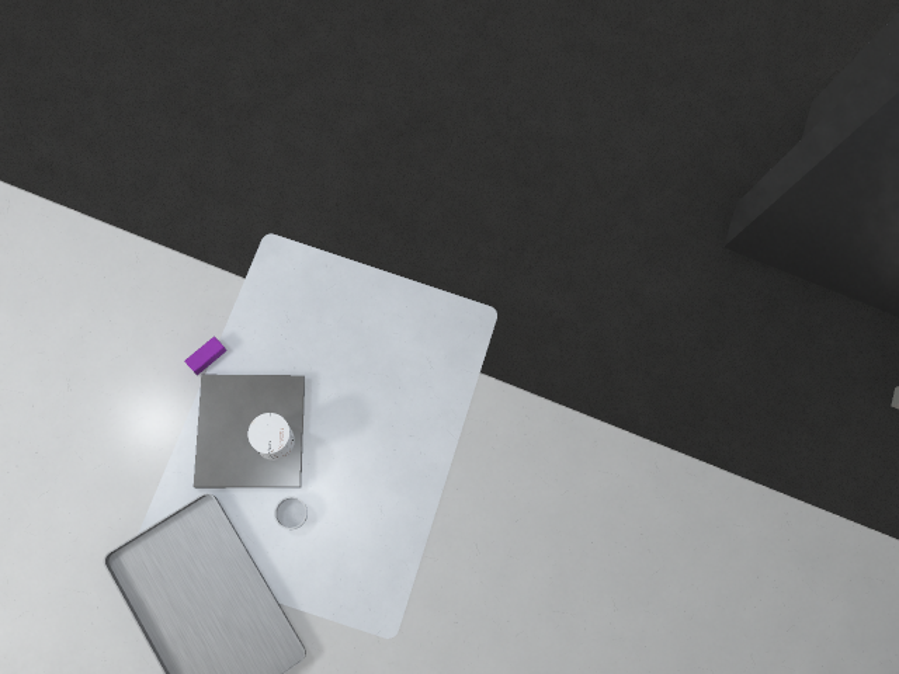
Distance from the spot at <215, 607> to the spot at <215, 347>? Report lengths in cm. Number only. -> 27
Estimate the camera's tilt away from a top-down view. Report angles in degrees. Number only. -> 17
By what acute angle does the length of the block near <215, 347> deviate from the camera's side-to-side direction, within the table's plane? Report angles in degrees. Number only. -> 44
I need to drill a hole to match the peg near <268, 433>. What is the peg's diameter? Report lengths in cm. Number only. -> 4
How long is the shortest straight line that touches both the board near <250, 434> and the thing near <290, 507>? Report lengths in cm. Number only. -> 1
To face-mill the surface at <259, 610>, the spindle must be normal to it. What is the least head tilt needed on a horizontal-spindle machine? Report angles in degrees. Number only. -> 90
